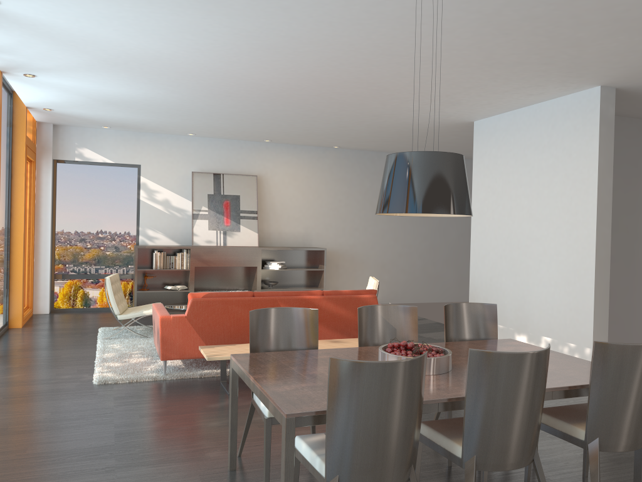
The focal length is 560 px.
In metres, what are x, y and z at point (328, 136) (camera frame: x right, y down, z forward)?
(0.14, -1.75, 9.77)

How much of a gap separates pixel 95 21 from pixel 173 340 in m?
2.93

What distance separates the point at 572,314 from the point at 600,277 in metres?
0.55

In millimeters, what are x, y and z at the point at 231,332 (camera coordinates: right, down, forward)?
(-901, 969, 5608)

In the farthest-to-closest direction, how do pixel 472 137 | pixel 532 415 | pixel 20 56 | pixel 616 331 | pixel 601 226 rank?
pixel 472 137 > pixel 616 331 > pixel 601 226 > pixel 20 56 > pixel 532 415

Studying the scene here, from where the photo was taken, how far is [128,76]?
6177 millimetres

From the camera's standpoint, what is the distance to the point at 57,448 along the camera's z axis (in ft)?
12.2

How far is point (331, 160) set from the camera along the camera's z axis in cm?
1111

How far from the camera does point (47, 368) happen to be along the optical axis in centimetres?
576

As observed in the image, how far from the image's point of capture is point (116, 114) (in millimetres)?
8302

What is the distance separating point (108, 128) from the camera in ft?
31.4

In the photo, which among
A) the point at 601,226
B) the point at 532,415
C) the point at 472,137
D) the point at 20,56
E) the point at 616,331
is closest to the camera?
the point at 532,415

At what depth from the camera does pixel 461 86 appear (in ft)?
20.4

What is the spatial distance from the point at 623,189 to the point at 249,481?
21.7 ft

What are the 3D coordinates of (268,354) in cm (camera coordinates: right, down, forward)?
(-33, 74, 347)

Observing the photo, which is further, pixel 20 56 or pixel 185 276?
pixel 185 276

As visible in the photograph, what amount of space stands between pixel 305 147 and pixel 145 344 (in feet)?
17.8

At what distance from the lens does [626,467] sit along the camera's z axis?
11.9 ft

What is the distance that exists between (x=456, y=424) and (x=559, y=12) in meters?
3.07

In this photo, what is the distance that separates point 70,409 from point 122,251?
5.64 meters

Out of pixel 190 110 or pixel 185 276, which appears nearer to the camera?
pixel 190 110

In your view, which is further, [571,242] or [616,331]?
[616,331]

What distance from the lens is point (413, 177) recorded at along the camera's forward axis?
3.05 metres
